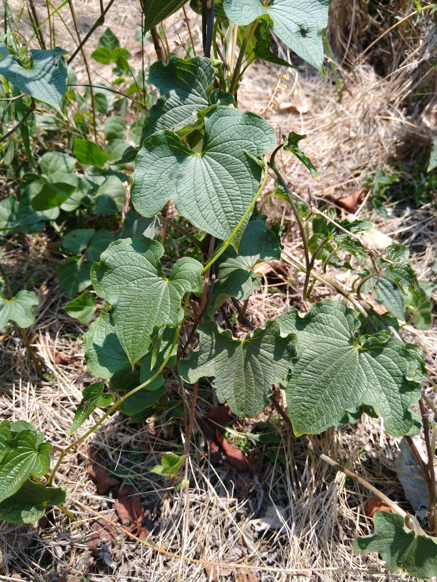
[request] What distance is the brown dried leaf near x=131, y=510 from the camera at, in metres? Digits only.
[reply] 0.521
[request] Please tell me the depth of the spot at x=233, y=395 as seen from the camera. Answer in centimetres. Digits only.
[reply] 49.0
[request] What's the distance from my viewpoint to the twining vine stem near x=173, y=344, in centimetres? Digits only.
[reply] 47.2
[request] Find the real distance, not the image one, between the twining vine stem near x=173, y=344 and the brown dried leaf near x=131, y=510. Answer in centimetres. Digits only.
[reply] 16.4
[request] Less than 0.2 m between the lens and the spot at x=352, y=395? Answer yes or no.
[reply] no
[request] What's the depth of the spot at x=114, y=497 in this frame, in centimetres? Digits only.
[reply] 53.0
